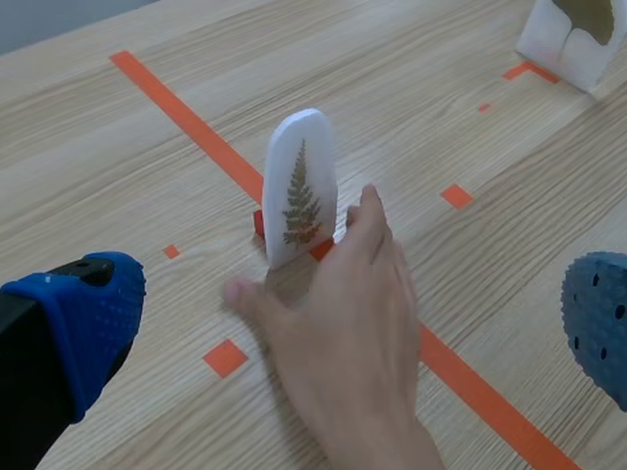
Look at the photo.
Are the camera and pixel column 308, row 129 separated by more than 20cm? (yes/no)
yes
Tell me the distance from the viewpoint to pixel column 214, row 290.
34.2cm
Which object, pixel column 386, row 422 or pixel column 84, row 49, has more distance to the camera?
pixel column 84, row 49
Is pixel column 356, row 72 less than 30cm out from the lens? (yes/no)
no
please estimate depth for pixel column 550, row 424
29.8cm
